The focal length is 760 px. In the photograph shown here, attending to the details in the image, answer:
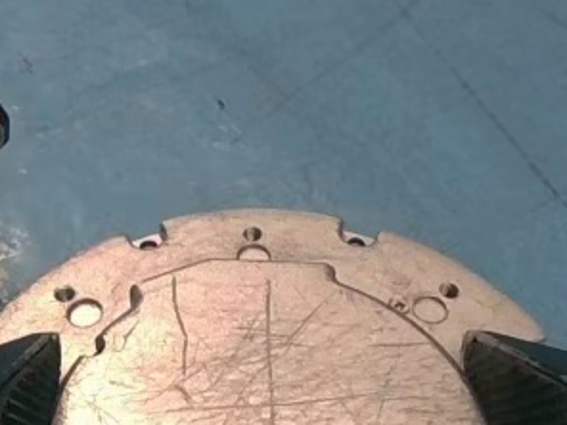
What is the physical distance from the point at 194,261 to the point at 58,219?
0.223 ft

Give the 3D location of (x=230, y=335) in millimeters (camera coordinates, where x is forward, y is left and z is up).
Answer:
(101, 7, -17)

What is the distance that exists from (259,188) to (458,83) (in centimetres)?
7.4

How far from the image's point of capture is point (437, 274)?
120 millimetres

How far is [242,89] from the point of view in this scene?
21.4cm

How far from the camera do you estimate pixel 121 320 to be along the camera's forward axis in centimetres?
10.3

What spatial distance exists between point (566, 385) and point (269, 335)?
1.42 inches

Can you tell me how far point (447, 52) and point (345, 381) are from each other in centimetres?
16.2

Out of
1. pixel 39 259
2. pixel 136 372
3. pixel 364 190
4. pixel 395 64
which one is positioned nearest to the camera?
pixel 136 372

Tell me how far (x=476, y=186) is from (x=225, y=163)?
64mm

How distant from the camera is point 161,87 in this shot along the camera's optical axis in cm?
20.9

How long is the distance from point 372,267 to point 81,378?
0.156 ft

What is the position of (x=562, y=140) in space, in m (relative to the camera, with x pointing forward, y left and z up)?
(0.220, -0.074, 0.019)

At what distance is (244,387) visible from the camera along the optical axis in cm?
9.5

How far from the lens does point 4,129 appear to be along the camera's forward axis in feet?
0.414

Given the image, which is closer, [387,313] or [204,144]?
[387,313]

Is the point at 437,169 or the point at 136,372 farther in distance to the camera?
the point at 437,169

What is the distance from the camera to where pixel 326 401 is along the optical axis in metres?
0.095

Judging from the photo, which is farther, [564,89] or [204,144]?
[564,89]

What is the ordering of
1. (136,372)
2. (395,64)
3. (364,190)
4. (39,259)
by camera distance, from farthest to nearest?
(395,64) > (364,190) > (39,259) > (136,372)

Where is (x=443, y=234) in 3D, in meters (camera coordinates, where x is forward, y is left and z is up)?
(0.189, -0.037, -0.006)

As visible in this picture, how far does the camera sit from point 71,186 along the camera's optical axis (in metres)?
0.180

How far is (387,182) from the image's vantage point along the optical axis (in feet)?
0.650
